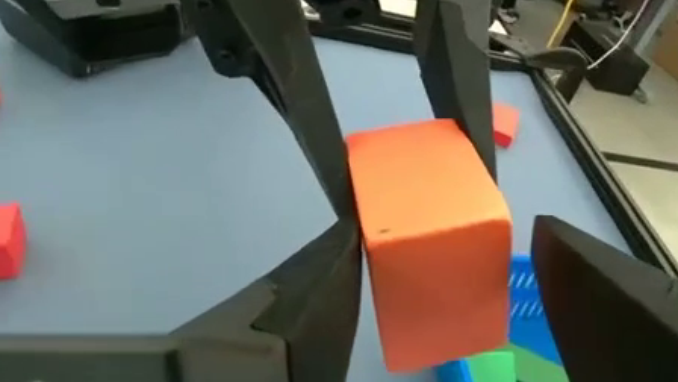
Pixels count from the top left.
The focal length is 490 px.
Holding the camera still, in which sideways direction must the blue tray near [530, 335] be moved to be centred in the image?

left

Compared with 10 mm, is the salmon-orange block near [433, 211] wider?

yep

where is the blue tray near [530, 335] relative to the salmon-orange block near [433, 211] in camera left/right, up/down, forward/back terms? A rough figure will do.

80 mm to the right, then 111 mm down, then 228 mm forward

